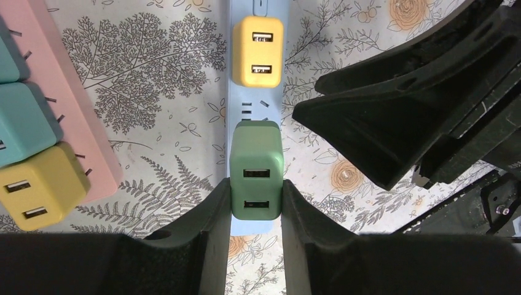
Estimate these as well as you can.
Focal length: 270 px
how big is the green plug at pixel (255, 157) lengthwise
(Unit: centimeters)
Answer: 5.3 cm
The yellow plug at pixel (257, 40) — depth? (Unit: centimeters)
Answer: 15.3 cm
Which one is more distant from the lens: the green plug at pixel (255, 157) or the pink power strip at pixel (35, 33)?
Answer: the pink power strip
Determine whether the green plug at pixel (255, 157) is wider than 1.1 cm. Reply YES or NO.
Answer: YES
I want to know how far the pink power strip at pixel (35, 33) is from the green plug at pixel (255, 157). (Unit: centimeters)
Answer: 16.4 cm
